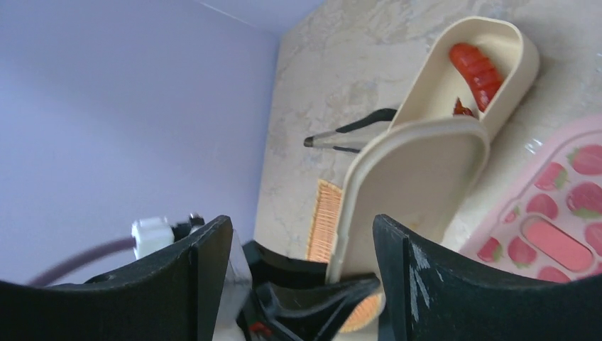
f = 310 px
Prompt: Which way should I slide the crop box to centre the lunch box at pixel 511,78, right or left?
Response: right

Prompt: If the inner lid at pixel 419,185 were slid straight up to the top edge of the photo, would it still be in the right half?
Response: yes

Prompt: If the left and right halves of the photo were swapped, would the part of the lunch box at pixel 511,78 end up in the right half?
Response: no

